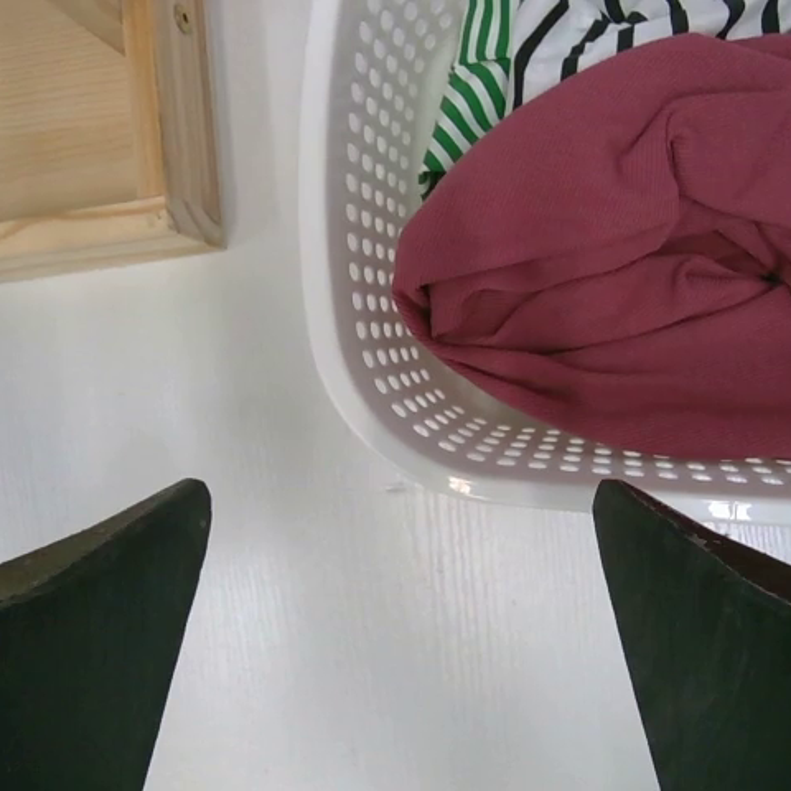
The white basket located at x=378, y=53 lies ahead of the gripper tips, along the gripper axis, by 18 centimeters.
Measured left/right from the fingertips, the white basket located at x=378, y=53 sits 1 centimeter to the left.
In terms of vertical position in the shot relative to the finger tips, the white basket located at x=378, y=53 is further up.
